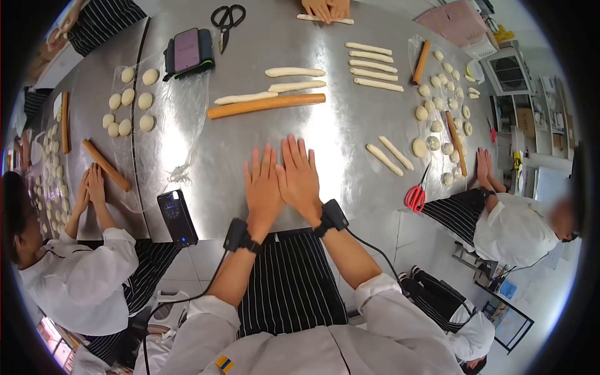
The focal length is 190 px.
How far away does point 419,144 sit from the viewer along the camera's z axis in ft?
1.783

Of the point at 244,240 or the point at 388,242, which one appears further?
the point at 388,242

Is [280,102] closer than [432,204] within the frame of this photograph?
Yes

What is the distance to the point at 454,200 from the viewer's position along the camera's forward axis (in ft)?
2.542

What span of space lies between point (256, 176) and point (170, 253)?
38.3cm

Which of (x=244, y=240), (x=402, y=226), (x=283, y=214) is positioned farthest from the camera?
(x=402, y=226)

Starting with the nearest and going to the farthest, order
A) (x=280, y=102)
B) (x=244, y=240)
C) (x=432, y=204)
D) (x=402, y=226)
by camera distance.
(x=244, y=240) < (x=280, y=102) < (x=432, y=204) < (x=402, y=226)

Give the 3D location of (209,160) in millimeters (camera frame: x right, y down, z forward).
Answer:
(-219, -75, 454)

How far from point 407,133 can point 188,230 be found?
0.733 m

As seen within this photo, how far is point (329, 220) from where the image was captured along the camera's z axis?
407 mm

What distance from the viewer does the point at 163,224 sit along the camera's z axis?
0.443m

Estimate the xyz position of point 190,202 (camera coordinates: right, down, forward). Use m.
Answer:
(-1.307, 0.162, 2.139)

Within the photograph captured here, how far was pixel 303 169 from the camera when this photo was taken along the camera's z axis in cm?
46.8

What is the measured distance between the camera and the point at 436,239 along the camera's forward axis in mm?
1681

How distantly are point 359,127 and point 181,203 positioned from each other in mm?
539

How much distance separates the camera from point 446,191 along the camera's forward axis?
60.3cm

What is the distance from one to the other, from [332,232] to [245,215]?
0.765 feet

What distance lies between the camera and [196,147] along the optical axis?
44.1cm

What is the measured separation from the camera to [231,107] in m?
0.432

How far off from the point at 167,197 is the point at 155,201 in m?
0.048

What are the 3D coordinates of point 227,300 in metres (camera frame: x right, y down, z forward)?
(-0.143, 0.234, 0.337)

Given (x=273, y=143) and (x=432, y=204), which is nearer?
(x=273, y=143)

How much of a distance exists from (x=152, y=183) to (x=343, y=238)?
0.519 metres
